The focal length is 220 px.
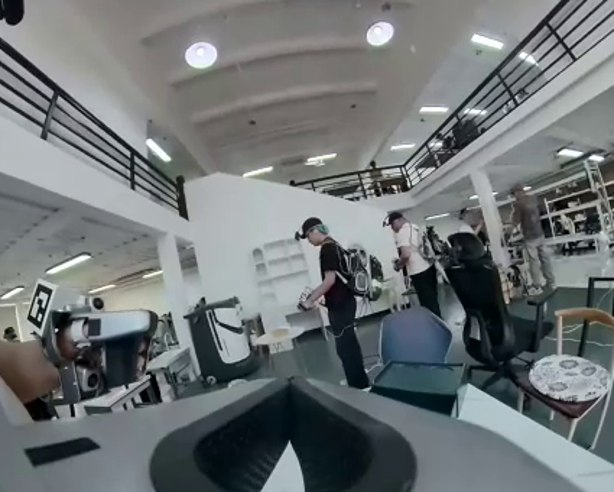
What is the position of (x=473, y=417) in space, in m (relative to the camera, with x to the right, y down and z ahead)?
(0.397, 0.382, 0.349)

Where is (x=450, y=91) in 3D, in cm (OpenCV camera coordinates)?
(427.6, -465.8, 529.2)

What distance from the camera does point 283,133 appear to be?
6934 millimetres

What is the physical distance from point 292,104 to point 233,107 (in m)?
1.666

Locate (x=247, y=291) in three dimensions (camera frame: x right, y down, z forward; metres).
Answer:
(-1.074, 0.819, 3.789)

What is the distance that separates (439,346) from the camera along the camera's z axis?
1079 millimetres

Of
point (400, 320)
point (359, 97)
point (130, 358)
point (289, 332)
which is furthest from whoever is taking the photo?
point (359, 97)

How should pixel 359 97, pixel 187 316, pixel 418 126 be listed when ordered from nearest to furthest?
1. pixel 187 316
2. pixel 359 97
3. pixel 418 126

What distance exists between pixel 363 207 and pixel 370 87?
169.12 inches

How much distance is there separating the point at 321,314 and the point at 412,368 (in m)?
3.350

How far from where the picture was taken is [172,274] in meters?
2.943

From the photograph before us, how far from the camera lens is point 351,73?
5.096 meters

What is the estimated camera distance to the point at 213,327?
249.1cm

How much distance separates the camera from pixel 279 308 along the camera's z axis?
3.532 m

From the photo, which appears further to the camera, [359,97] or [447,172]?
[359,97]

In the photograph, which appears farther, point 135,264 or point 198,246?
point 135,264

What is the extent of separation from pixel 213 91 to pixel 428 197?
5941mm

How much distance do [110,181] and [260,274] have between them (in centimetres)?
270.1

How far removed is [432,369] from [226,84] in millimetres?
6283

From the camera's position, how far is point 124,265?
13.993ft

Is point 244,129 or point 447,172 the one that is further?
point 244,129

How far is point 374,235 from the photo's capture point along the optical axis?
413.6 cm

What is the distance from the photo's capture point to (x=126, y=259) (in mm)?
3972
